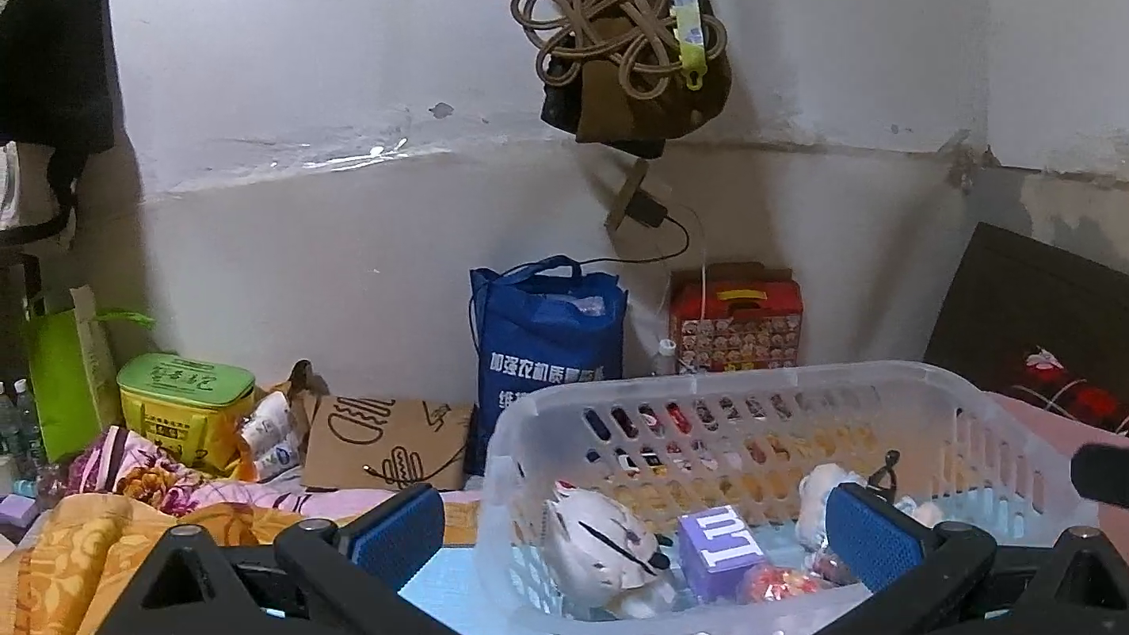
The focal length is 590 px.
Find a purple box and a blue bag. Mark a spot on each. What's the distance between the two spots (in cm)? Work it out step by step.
Purple box: pixel (719, 548), depth ≈ 31.0 cm
Blue bag: pixel (543, 330), depth ≈ 89.9 cm
Gap in the image plane ≈ 23.3 cm
Depth gap = 89.9 - 31.0 = 58.9 cm
Straight-line distance = √(gap in the image plane² + depth gap²) = √(23.3² + 58.9²) = 63.3 cm
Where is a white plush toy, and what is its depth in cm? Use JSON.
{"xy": [604, 559], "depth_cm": 27.0}
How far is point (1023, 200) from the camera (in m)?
1.040
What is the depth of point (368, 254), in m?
0.918
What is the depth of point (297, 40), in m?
0.756
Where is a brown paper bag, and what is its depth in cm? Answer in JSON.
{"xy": [363, 444], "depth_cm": 94.1}
